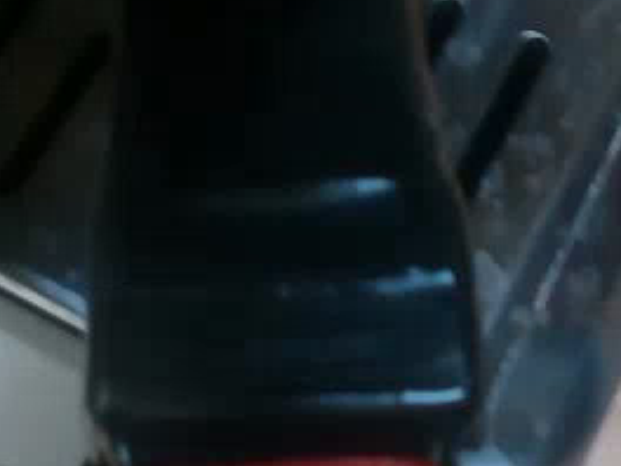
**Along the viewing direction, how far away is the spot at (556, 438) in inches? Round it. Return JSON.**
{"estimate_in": 9}

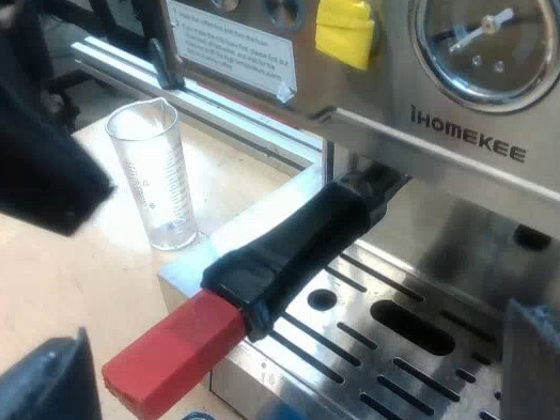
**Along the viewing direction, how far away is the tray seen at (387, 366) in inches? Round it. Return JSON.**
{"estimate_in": 14}

